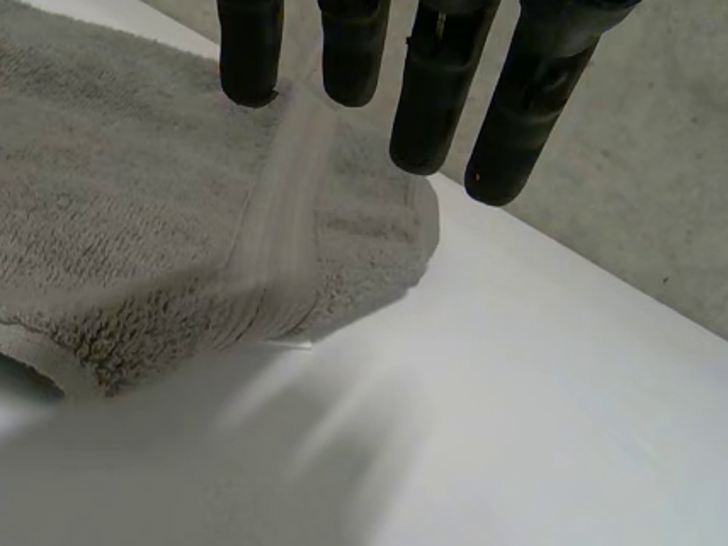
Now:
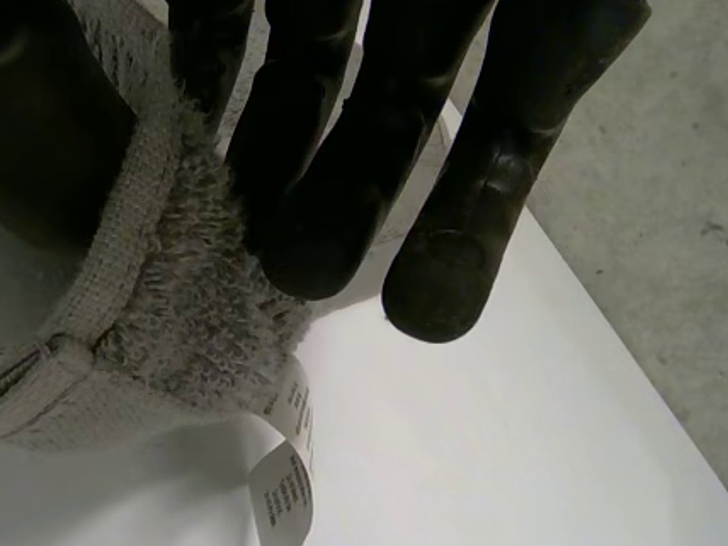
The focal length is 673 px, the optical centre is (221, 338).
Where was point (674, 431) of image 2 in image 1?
out of view
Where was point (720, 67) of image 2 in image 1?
[691, 63]
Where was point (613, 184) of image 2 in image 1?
[639, 197]
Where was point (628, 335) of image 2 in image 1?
[724, 329]
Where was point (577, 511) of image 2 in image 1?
out of view
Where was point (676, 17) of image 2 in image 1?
[628, 39]
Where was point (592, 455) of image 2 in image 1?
out of view
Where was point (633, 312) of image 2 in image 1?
[717, 305]
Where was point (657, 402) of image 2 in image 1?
out of view
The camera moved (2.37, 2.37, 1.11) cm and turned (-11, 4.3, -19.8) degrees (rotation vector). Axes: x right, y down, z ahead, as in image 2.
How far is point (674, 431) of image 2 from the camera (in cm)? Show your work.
Match in image 1: out of view, so can't triangulate
Depth by eye ~ 56.8 cm
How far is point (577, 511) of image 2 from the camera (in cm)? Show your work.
Match in image 1: out of view, so can't triangulate
Depth by eye ~ 31.8 cm
